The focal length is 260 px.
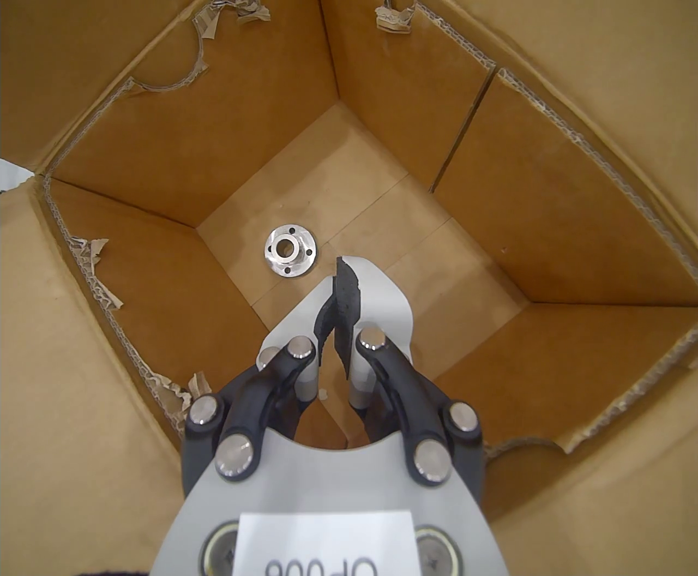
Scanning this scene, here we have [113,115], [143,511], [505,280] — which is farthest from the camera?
[505,280]

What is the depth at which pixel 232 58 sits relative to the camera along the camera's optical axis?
6.93 inches

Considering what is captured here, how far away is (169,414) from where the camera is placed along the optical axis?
132 mm

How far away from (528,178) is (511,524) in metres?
0.168

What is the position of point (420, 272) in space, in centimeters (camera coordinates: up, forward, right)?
(0.8, 25.7, 8.4)

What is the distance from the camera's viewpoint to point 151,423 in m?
0.125

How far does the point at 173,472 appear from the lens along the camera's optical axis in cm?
12.0

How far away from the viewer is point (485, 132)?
0.473ft

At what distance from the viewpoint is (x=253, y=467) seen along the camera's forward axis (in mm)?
55

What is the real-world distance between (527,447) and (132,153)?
303mm

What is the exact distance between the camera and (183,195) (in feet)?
0.820

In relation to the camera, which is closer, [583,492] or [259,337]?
[583,492]

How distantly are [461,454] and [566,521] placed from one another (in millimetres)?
86

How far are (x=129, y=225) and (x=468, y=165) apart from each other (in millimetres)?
259

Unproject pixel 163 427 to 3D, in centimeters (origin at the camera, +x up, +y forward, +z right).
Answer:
(-7.3, 12.6, -8.5)

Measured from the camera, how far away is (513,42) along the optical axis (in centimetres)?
10.1

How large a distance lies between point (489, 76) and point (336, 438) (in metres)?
0.288

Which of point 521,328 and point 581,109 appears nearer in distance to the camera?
point 581,109

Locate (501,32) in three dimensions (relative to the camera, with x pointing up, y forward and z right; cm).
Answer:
(10.8, 10.2, 7.3)

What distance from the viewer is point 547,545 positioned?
9.0 centimetres

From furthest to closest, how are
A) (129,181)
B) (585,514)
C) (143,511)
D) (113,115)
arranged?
(129,181)
(113,115)
(143,511)
(585,514)

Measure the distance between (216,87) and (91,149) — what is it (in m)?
0.095

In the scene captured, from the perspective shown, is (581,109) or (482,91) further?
(482,91)
